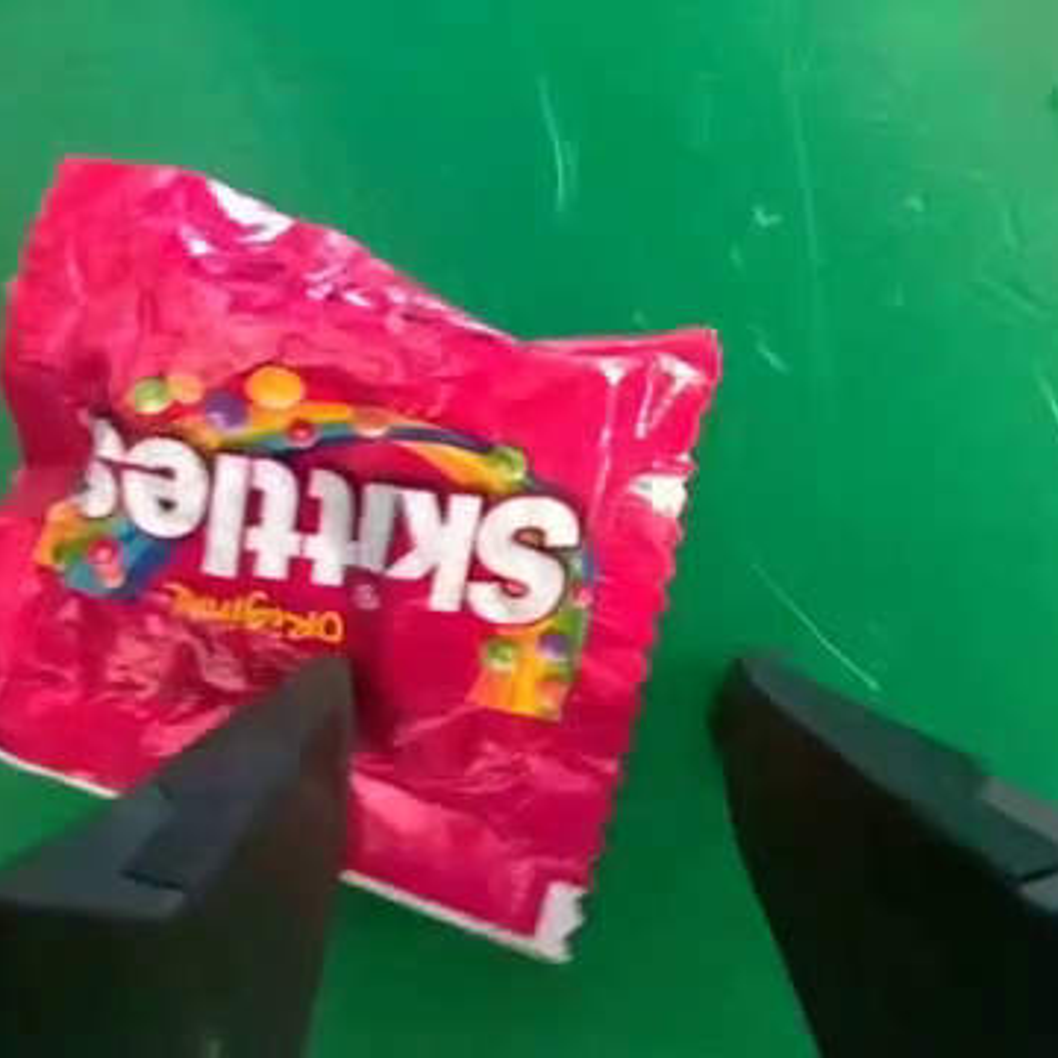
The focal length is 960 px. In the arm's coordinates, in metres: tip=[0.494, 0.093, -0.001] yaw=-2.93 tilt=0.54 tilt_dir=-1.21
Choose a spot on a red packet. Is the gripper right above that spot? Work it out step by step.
Red packet: at (310, 530)
Spot straight below the gripper: (551, 690)
Offset right in the image ≈ -0.027 m
Offset up in the image ≈ 0.018 m
Image right, in the arm's axes = (cos(yaw), sin(yaw)) = (cos(-2.93), sin(-2.93)) = (-0.978, -0.210)
Image up, in the arm's axes = (-sin(yaw), cos(yaw)) = (0.210, -0.978)
Move = offset right × image right + offset up × image up = -0.027 × (-0.978, -0.210) + 0.018 × (0.210, -0.978) = (0.030, -0.012) m
Goal = tip + move = (0.494, 0.093) + (0.030, -0.012) = (0.524, 0.081) m
Length of the move = √(0.030² + (-0.012)²) = 0.032 m
Lined up (within 0.02 m)? 0.032 ≥ 0.02, so no
